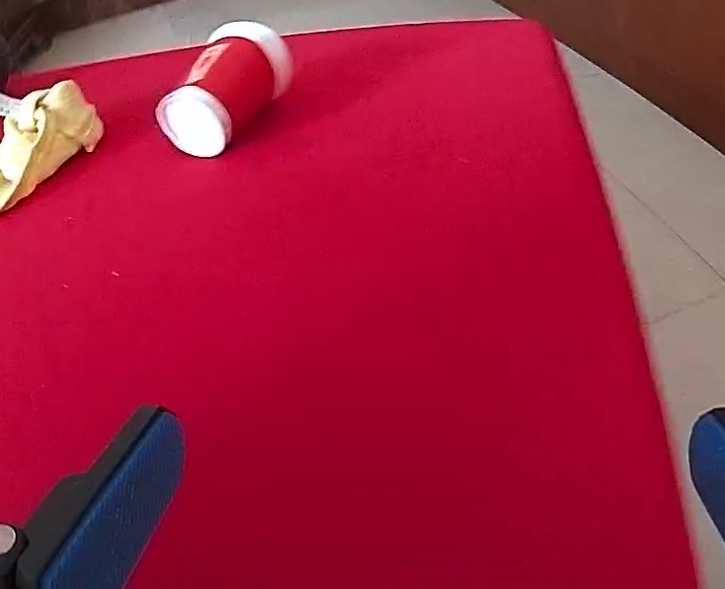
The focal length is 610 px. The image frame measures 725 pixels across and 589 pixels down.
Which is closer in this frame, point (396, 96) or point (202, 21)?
point (396, 96)

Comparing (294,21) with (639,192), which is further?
(294,21)

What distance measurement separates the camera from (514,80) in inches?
16.39

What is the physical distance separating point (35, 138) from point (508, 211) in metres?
0.346

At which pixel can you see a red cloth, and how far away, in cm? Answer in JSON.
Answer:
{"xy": [331, 266], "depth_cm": 29.1}

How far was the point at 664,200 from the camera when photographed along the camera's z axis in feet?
3.283

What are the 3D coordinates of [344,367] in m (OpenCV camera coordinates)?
(-0.008, 0.030, 0.245)

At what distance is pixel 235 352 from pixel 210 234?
0.305 feet

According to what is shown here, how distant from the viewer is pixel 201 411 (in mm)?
238

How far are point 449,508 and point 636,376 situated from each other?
0.090 m

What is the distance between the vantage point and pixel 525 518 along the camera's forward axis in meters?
0.185

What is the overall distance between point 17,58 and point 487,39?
2.224 meters

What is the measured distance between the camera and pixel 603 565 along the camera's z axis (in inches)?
6.55

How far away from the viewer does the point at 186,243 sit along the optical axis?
0.323 m

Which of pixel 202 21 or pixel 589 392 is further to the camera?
pixel 202 21

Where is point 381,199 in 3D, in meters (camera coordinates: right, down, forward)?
(0.010, -0.051, 0.326)

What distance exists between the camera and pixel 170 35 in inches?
81.33

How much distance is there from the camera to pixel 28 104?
0.405 meters
